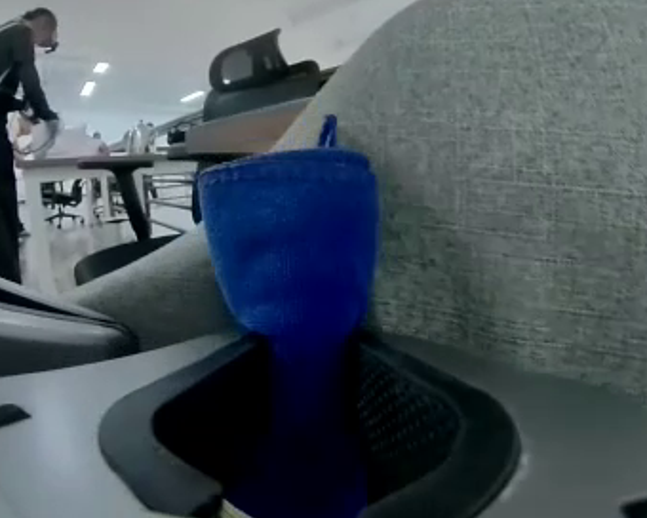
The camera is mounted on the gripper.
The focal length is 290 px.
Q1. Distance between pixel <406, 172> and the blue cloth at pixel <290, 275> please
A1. Roughly 0.054 metres

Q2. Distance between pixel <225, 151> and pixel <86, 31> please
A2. Roughly 5.691 metres

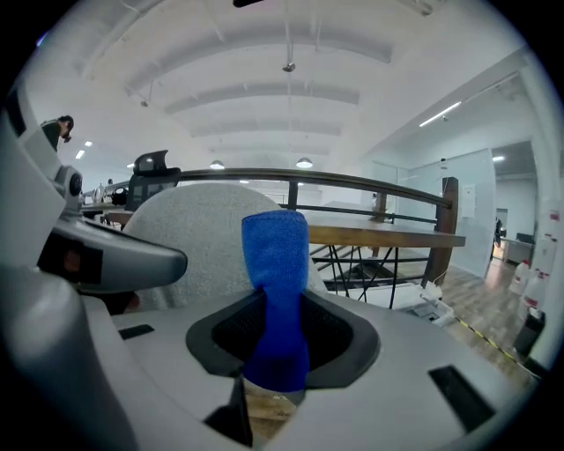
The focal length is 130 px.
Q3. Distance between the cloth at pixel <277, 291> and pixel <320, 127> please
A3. Roughly 4.932 metres

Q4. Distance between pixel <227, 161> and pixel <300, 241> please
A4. Roughly 6.872 metres

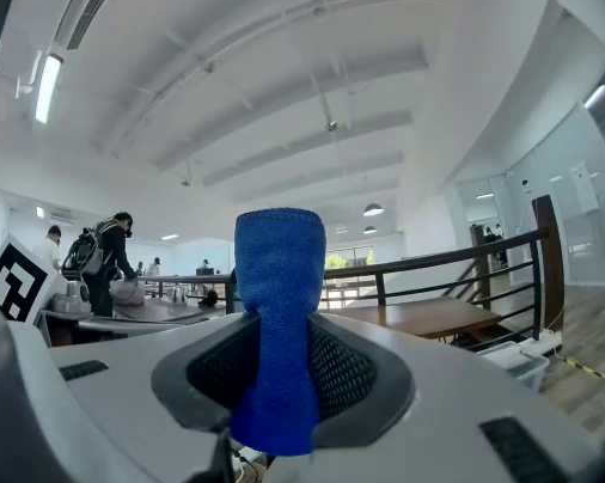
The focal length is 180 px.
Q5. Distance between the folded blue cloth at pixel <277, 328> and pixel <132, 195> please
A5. Roughly 5.975 metres

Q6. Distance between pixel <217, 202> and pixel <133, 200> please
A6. Roughly 2.571 metres

